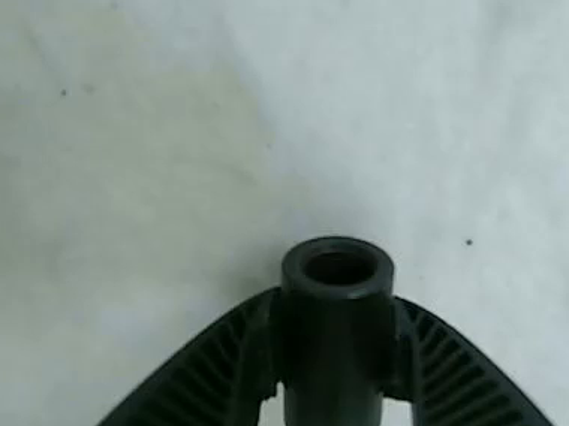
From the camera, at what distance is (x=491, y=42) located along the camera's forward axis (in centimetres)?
12.3

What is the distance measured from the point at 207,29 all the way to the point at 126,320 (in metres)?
0.062

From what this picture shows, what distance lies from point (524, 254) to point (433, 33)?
0.168 ft

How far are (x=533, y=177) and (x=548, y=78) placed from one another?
0.80 inches

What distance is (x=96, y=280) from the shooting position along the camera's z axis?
142 mm

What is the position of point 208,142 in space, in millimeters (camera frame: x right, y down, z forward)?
(-14, -14, 135)

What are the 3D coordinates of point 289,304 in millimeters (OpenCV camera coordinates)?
(1, 16, 120)

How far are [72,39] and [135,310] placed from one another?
5.4cm

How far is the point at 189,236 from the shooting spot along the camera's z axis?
14.3 centimetres

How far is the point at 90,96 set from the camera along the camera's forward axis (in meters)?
0.133

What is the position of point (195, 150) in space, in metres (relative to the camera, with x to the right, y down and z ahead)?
(-0.017, -0.012, 0.135)

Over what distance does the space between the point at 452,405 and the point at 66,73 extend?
92mm

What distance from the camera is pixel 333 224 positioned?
0.138 metres

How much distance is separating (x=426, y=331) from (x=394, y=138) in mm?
39

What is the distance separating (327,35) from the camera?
0.412 ft

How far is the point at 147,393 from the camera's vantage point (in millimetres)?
106

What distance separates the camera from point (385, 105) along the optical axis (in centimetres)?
12.8

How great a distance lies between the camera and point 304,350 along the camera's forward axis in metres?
0.121
